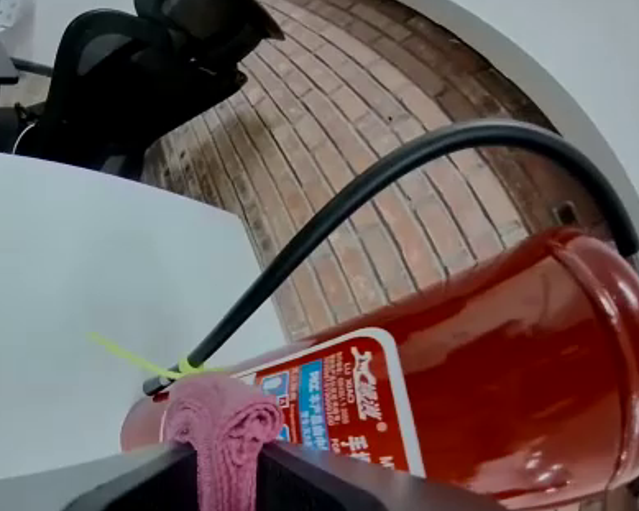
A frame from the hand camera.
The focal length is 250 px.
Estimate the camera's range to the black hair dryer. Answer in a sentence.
I'd need a view that shows the black hair dryer, and this one doesn't.
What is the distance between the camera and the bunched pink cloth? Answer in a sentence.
The depth is 7 centimetres.
